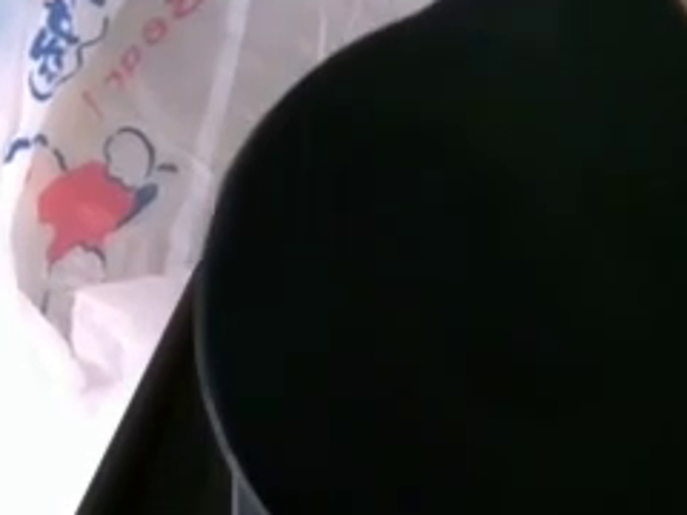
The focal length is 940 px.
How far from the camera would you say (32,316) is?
298mm

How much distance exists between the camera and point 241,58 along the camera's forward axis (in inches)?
13.14

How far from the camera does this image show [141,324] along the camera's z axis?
0.308 metres

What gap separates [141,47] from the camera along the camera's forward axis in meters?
0.356

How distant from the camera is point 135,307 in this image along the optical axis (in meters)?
0.308

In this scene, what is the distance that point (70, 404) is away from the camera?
0.293 m
